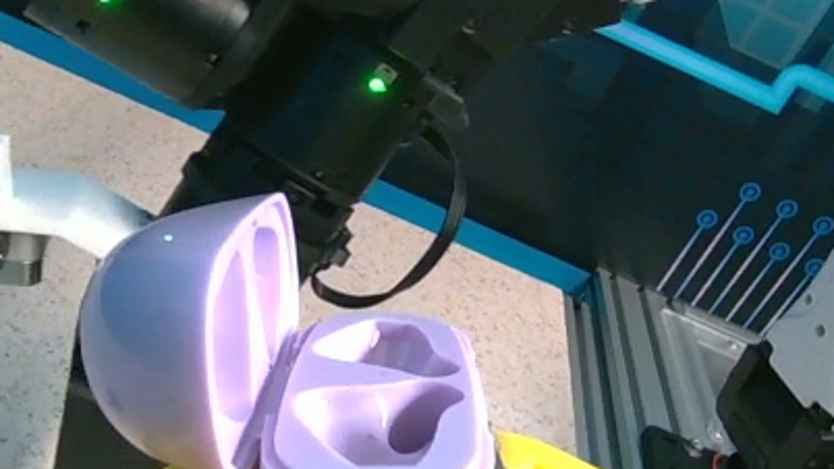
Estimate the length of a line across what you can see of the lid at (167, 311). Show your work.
True size ≈ 2.1 cm
Edge pixels: (87, 287), (285, 347)
Apparent size = √((285 − 87)² + (347 − 287)²) = 207 px
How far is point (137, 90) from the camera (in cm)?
72.6
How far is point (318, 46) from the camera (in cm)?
25.4
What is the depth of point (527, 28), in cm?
23.3
